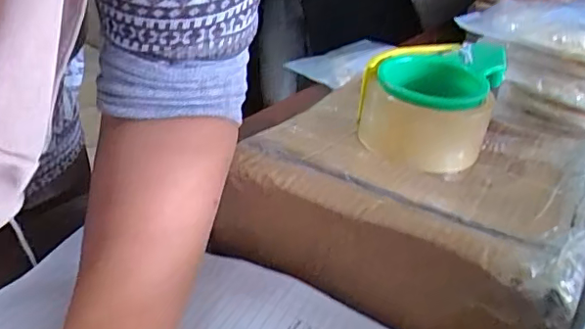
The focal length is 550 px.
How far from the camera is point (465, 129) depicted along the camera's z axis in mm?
390

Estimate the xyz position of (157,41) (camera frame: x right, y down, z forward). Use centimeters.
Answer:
(-7.1, -6.5, 29.0)

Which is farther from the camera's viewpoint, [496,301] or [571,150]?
[571,150]

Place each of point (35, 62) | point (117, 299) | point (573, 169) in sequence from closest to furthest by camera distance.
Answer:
point (35, 62) → point (117, 299) → point (573, 169)

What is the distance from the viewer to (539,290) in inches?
11.24

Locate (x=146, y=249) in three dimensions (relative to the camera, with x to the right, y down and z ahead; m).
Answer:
(-0.074, 0.043, 0.275)

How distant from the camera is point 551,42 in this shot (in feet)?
1.82

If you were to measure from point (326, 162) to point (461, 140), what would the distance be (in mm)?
98

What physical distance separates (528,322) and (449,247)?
0.06 m

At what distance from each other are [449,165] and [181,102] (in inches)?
7.75

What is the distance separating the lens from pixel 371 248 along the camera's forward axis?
321 millimetres

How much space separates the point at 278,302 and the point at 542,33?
430 mm

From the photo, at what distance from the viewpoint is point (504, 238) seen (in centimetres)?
31.2

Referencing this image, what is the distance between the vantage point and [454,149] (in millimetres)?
393

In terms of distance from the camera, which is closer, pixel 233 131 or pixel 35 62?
pixel 35 62

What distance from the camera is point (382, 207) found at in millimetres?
334

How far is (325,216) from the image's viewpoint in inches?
13.13

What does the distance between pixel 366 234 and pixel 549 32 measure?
384 millimetres

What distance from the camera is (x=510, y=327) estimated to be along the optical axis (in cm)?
29.9

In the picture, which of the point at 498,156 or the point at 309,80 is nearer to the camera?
the point at 498,156

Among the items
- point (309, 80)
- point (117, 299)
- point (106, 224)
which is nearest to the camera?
point (117, 299)

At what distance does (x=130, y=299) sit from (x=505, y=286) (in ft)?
0.64

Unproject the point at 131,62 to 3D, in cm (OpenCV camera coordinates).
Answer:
(-8.9, -5.7, 30.3)
